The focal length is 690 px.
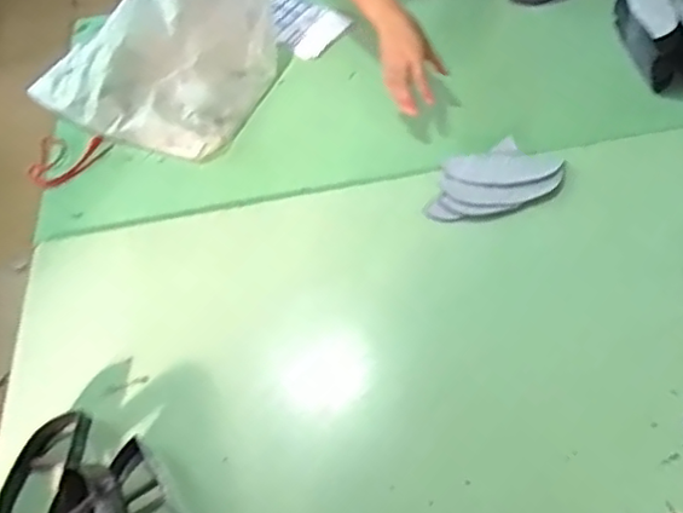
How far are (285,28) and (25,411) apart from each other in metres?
0.729

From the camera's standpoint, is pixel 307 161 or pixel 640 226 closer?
pixel 640 226

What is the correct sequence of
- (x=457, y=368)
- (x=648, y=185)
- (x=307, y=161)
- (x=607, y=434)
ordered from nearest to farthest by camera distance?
(x=607, y=434) < (x=457, y=368) < (x=648, y=185) < (x=307, y=161)

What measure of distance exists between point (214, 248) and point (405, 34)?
41.1 cm

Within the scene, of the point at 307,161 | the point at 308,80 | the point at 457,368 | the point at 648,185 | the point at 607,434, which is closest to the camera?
the point at 607,434

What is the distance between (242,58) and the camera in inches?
44.45

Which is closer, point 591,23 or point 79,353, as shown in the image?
point 79,353

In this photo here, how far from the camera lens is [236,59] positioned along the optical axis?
1118 millimetres

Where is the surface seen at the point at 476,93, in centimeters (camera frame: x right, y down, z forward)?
(22.3, -26.8, 109.5)

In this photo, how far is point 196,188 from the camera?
1.063 m

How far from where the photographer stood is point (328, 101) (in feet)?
3.593

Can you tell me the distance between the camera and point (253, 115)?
111.7 cm

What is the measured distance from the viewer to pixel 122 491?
0.774m

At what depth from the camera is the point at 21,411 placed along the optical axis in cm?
89.8

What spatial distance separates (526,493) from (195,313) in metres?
0.465

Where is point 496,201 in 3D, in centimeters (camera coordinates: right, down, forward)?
(21.9, -7.8, 94.9)

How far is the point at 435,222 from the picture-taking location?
947mm

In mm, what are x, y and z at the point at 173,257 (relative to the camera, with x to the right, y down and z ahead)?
(-222, -1, 971)

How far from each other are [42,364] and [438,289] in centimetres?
49.7

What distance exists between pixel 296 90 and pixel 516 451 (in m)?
0.673

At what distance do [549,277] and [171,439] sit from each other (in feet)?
1.637

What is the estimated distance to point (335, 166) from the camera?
1.029 m
